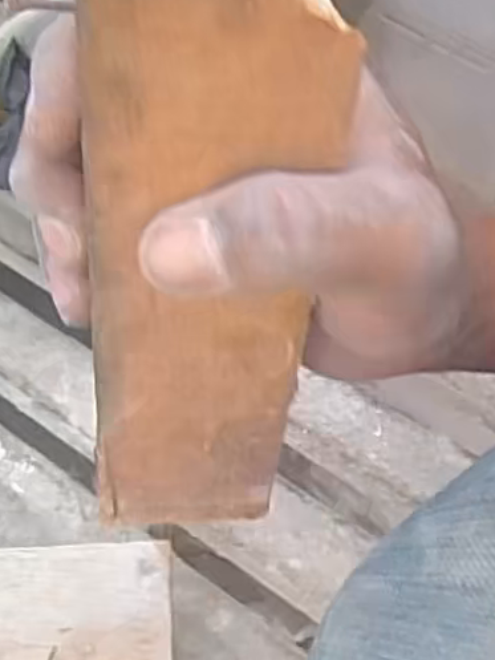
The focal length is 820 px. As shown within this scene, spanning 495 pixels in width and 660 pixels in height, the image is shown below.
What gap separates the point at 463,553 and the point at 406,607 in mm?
16

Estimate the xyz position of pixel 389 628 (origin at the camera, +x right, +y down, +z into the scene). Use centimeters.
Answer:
(2.8, 6.0, 16.5)

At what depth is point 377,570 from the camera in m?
0.181

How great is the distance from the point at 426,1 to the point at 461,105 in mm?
129

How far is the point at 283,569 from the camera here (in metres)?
0.577

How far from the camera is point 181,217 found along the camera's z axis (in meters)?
0.173

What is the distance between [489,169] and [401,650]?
950 mm

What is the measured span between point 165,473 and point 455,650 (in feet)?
0.394

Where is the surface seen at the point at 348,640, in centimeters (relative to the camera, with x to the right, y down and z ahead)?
(2.1, 6.5, 17.3)

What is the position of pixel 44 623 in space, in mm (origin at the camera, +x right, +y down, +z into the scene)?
(-113, 163, 452)

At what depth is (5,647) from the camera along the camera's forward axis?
44.2cm

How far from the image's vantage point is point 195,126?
0.538ft

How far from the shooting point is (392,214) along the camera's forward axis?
0.172 metres

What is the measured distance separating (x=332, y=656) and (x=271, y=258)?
0.282 ft

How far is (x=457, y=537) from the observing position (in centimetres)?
16.6

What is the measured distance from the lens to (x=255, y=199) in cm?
16.3

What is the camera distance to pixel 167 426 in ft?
0.773
